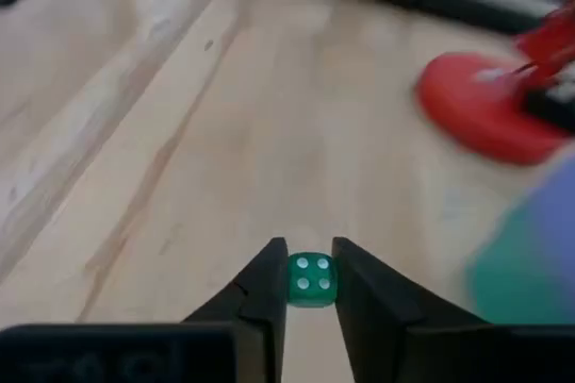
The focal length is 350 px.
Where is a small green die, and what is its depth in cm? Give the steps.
Pixel: (309, 278)
Endpoints: (312, 252), (312, 306)
Apparent span = 306 - 252 = 54 px
Real span ≈ 1.5 cm
Depth = focal length × real span / apparent span = 350 × 1.5 / 54 = 9.7 cm
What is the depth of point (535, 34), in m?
0.289
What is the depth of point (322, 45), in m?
0.369
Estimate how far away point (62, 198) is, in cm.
20.7
